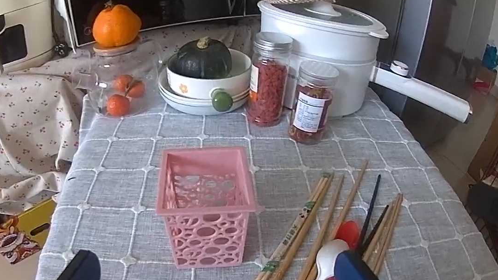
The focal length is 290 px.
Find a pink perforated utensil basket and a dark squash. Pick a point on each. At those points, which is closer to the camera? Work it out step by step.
Pink perforated utensil basket: pixel (211, 224), depth ≈ 22.8 cm
Dark squash: pixel (204, 58), depth ≈ 43.9 cm
Depths: 22.8 < 43.9
Closer to the camera: pink perforated utensil basket
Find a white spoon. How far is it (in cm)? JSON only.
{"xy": [330, 251], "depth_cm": 27.4}
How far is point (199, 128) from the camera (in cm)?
45.5
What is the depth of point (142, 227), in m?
0.317
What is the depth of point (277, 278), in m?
0.266
